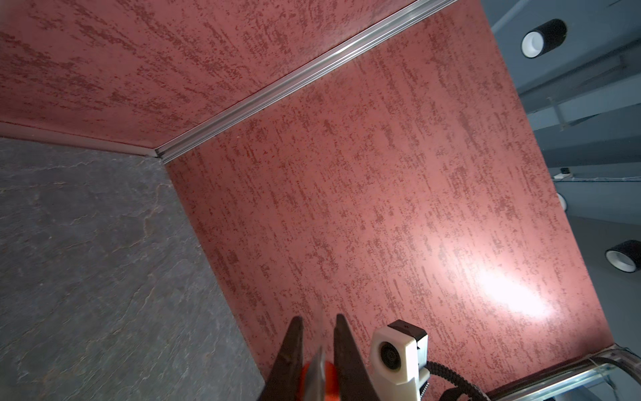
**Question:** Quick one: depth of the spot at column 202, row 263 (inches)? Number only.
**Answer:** 23.0

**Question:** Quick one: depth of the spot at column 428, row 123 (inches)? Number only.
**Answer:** 24.1

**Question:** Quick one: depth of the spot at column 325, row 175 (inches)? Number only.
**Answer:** 25.2

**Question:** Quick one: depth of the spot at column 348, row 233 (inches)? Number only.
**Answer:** 25.5

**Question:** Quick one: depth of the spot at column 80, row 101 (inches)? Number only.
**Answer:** 14.1

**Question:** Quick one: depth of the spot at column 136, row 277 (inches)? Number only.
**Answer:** 15.9

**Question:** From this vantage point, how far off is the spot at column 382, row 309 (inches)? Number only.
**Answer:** 26.0

